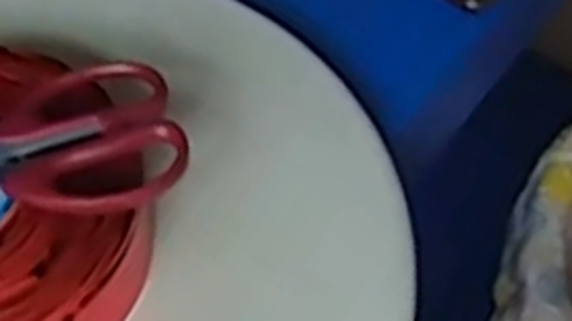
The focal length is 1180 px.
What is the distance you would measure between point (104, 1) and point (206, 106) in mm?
99

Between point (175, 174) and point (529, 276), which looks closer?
point (175, 174)

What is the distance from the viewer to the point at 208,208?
0.550 metres

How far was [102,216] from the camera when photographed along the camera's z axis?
19.37 inches

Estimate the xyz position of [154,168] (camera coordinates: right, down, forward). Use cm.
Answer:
(-5.7, 0.4, 50.8)

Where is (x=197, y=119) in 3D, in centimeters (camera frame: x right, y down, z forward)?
(-4.4, -2.1, 59.3)

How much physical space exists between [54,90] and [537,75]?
0.971m

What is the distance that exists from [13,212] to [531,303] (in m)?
0.324

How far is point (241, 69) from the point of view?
0.607 metres

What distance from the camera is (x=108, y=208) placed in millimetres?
492

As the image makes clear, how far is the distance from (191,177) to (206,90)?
5.6cm

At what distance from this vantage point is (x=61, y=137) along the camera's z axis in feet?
1.677

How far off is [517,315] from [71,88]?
314 millimetres

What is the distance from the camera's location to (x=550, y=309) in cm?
66.9

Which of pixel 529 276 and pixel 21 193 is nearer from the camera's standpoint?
pixel 21 193

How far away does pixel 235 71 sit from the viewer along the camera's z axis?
0.606 m

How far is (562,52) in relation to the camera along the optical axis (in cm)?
141.0

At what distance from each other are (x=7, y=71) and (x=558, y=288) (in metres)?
0.331

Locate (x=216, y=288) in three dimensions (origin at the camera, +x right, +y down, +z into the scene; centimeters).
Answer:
(-3.1, 5.6, 51.9)

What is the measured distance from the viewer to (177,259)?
0.531 metres
